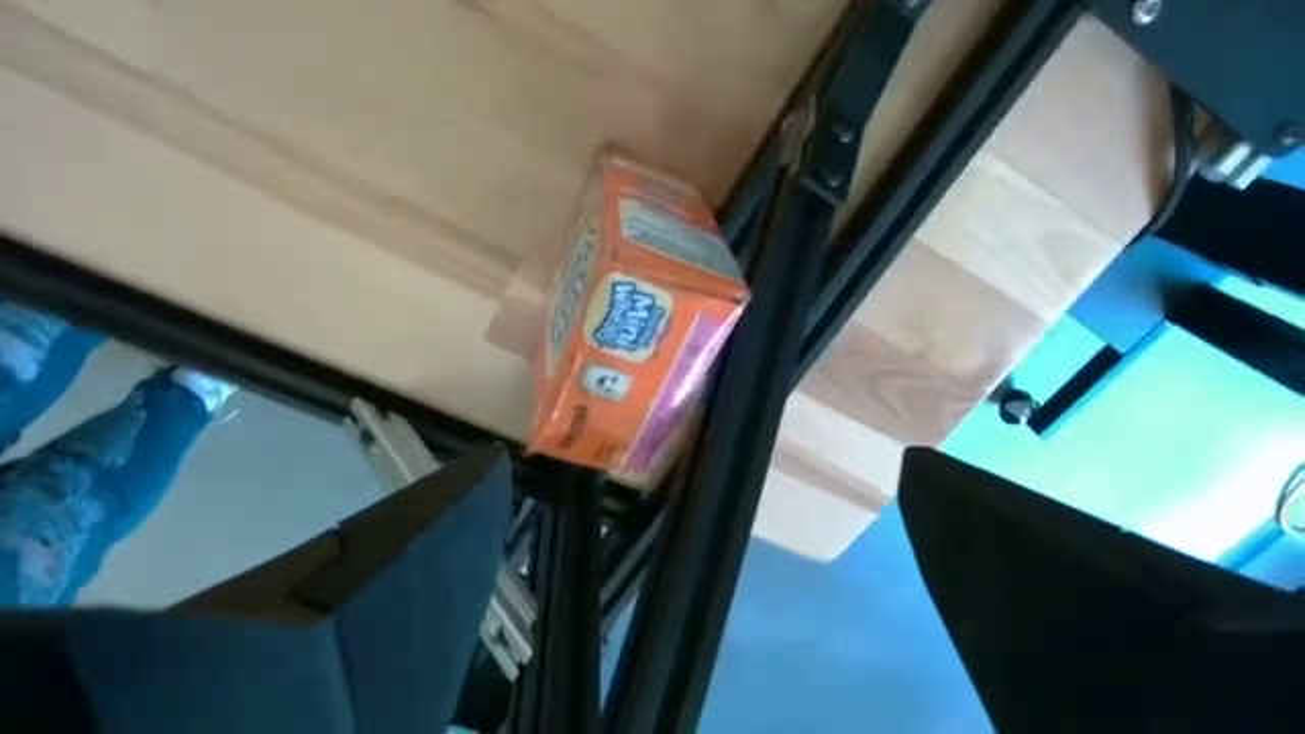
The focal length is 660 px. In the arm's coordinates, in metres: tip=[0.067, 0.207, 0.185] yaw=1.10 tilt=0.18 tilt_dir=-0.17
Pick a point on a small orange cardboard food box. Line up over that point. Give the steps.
Small orange cardboard food box: pixel (624, 327)
Where the gripper would land: (675, 287)
Error right in the image ≈ -0.014 m
Error up in the image ≈ -0.010 m
Image right, in the arm's axes = (cos(yaw), sin(yaw)) = (cos(1.10), sin(1.10)) = (0.454, 0.891)
Image up, in the arm's axes = (-sin(yaw), cos(yaw)) = (-0.891, 0.454)
Move = error right × image right + error up × image up = -0.014 × (0.454, 0.891) + (-0.010) × (-0.891, 0.454) = (0.003, -0.017) m
New position = tip + move = (0.067, 0.207) + (0.003, -0.017) = (0.070, 0.190) m
Length of the move = √(0.003² + (-0.017)²) = 0.017 m
Already lined up (within 0.02 m)? 0.017 < 0.02, so yes
